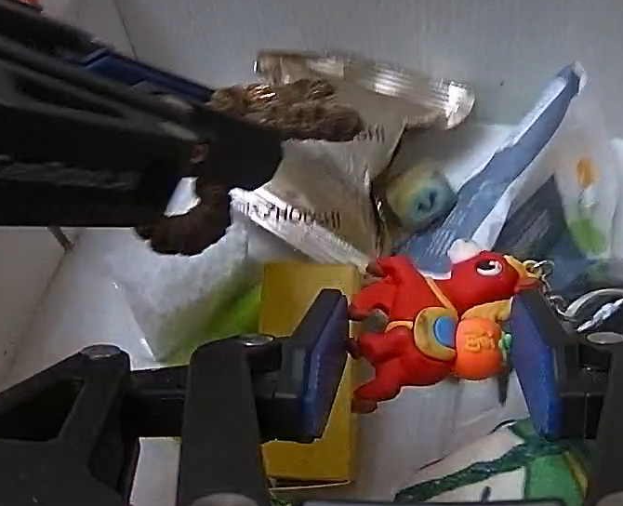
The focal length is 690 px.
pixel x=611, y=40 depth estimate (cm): 24.3
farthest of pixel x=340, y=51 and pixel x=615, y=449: pixel x=340, y=51
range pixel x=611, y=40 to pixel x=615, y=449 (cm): 22.0
